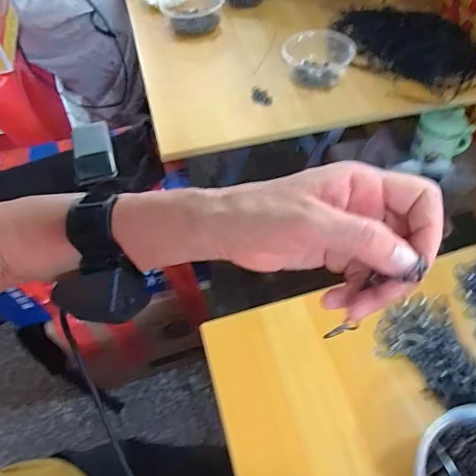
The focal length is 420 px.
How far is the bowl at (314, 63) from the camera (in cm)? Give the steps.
Edges: (281, 53), (356, 53)
True size: about 12.2 cm
Apparent size = 356 - 281 = 75 px
Depth = focal length * true size / apparent size = 420 * 12.2 / 75 = 68.3 cm
